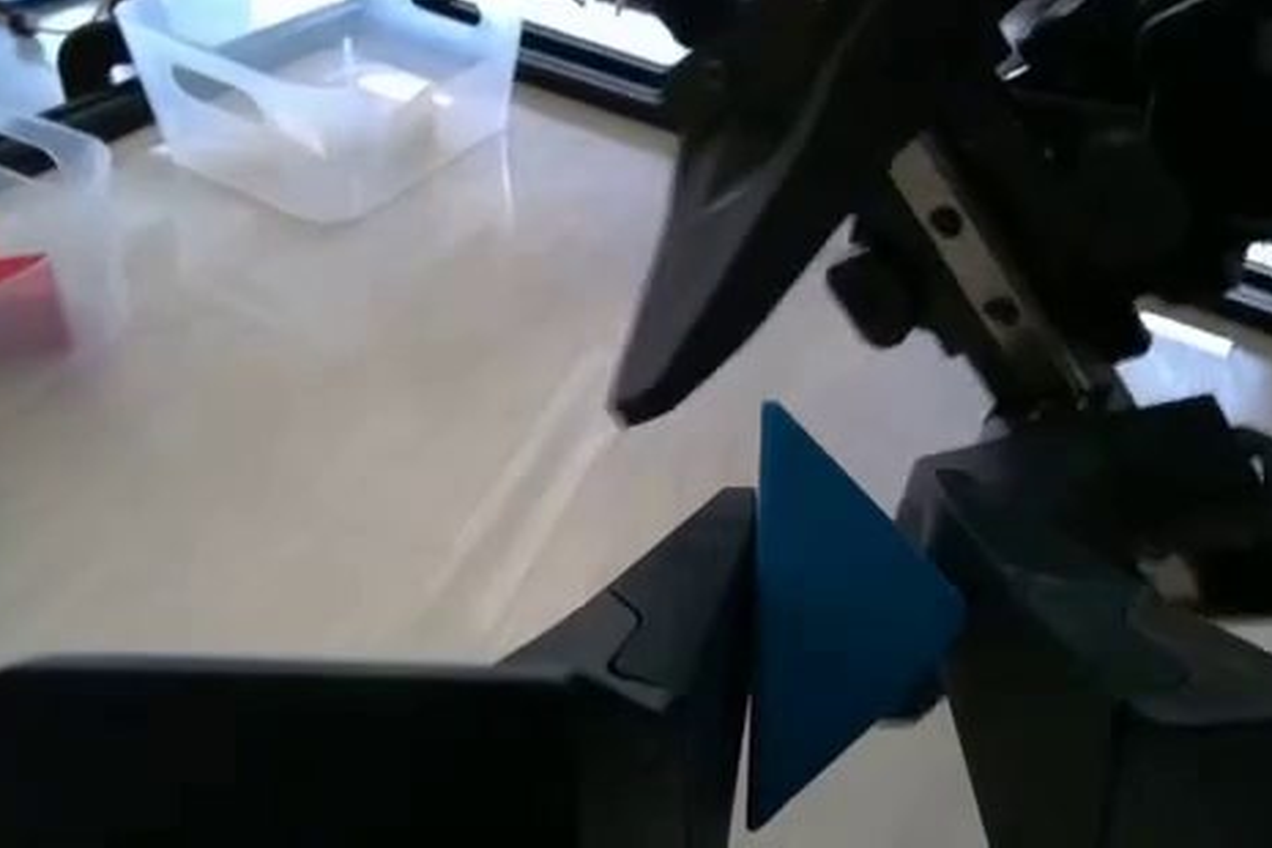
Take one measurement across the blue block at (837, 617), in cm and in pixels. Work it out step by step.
True size ≈ 1.9 cm
Edges: (759, 615), (961, 621)
Size in pixels = sqrt((961 - 759)^2 + (621 - 615)^2) = 202 px
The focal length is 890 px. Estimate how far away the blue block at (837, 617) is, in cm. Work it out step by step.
Depth = focal length * true size / size in pixels = 890 * 1.9 / 202 = 8.4 cm
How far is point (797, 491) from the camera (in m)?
0.085
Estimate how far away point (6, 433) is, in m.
0.335
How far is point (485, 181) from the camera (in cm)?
54.0
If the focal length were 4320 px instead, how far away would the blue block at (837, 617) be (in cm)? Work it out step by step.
Depth = focal length * true size / size in pixels = 4320 * 1.9 / 202 = 40.6 cm
